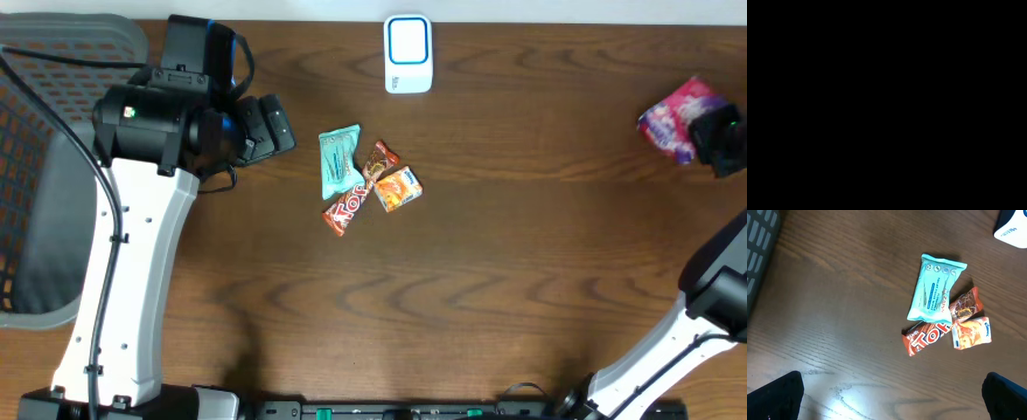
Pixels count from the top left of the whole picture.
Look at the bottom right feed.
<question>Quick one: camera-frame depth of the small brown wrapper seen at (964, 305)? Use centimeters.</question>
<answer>37 centimetres</answer>
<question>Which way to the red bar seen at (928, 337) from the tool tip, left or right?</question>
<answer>right</answer>
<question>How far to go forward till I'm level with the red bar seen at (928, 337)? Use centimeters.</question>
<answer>24 centimetres</answer>
